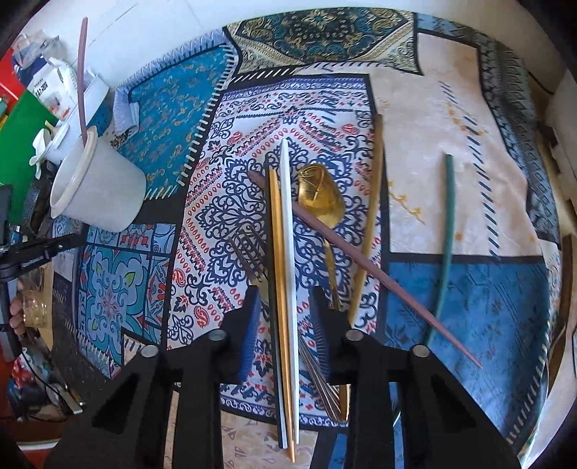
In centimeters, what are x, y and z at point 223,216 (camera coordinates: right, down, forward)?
(-4.8, -1.8, 17.8)

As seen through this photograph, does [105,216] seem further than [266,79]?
No

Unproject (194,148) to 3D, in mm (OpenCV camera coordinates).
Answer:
(-92, -95, 209)

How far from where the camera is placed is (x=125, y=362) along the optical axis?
0.548 feet

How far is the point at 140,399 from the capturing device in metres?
0.04

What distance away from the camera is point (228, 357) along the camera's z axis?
0.07m

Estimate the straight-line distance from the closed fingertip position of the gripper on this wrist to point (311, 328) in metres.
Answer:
0.03

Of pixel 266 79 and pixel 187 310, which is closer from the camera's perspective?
pixel 187 310

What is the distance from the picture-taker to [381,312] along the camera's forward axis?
133mm

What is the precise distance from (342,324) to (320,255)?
7.1 centimetres

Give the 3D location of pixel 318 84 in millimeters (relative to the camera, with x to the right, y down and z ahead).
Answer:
(39, -164, 194)

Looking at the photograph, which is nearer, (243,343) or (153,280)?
(243,343)

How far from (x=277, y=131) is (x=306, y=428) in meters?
0.25

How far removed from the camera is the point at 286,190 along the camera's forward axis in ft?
0.50

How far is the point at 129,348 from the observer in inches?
6.70

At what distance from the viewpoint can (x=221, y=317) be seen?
0.517 ft

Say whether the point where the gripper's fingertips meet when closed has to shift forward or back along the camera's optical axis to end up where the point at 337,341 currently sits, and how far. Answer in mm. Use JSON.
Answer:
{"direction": "back", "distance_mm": 52}

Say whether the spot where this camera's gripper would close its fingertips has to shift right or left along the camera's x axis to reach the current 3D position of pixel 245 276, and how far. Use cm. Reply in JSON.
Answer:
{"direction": "left", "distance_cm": 2.8}

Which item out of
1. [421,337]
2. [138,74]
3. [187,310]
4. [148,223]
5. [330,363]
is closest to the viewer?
[330,363]

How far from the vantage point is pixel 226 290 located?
0.531ft

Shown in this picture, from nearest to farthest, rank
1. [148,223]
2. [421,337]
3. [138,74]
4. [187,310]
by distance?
1. [421,337]
2. [187,310]
3. [148,223]
4. [138,74]

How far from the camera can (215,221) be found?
17.9 cm

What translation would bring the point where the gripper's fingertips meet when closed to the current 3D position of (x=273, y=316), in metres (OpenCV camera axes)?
(-0.007, 0.016, 0.014)

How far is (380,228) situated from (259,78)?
0.22 m

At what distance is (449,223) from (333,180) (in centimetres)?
9.5

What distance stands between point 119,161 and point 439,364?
0.28 metres

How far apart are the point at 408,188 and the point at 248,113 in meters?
0.17
